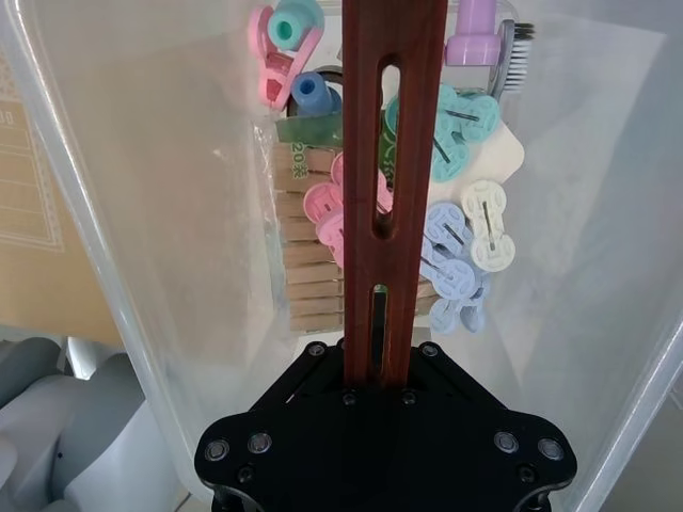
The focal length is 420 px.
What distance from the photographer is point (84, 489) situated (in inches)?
20.32

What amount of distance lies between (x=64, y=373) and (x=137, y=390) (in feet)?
0.586

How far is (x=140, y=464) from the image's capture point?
0.569 metres

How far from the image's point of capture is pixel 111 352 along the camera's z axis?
61.6 centimetres

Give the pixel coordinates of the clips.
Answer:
[454,245]

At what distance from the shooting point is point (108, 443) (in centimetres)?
52.2

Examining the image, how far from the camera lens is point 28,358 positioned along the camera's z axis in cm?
60.1

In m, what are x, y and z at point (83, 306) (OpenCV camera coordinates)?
(-0.321, 0.063, 0.522)

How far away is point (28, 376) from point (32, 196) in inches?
11.58

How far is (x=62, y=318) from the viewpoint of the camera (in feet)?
1.758

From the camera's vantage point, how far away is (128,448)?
54.2 cm

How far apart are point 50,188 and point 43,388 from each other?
31.5 cm

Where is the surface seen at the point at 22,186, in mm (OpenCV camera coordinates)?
(-347, -77, 455)

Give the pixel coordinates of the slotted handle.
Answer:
(394, 160)

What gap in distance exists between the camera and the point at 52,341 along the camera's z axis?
63.6 cm
